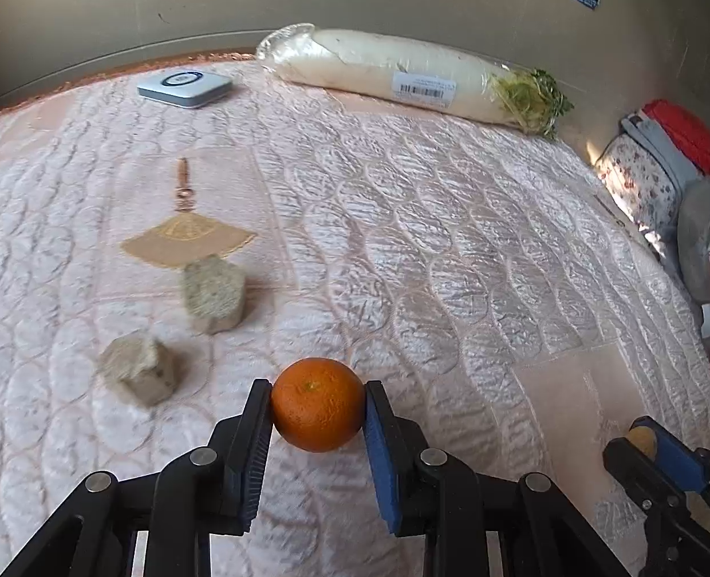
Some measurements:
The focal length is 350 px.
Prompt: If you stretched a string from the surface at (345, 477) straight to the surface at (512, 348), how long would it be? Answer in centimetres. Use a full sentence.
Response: The direct distance between the surface at (345, 477) and the surface at (512, 348) works out to 10.6 cm.

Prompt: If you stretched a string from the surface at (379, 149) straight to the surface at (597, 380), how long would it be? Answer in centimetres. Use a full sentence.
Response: The direct distance between the surface at (379, 149) and the surface at (597, 380) works out to 22.1 cm.

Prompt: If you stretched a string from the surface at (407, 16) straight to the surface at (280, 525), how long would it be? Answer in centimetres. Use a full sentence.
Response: The direct distance between the surface at (407, 16) and the surface at (280, 525) works out to 78.1 cm.

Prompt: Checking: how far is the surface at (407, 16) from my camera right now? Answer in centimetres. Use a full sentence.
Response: The estimated depth of the surface at (407, 16) from the camera is 54.5 cm.

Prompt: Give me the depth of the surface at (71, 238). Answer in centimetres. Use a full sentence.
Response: The range from the camera to the surface at (71, 238) is 15.9 cm.

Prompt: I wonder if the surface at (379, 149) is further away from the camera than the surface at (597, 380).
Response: yes

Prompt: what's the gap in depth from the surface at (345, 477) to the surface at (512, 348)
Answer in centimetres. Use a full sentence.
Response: From the viewpoint, the surface at (512, 348) is farther than the surface at (345, 477) by approximately 5.0 cm.

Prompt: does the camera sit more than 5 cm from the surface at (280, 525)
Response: yes

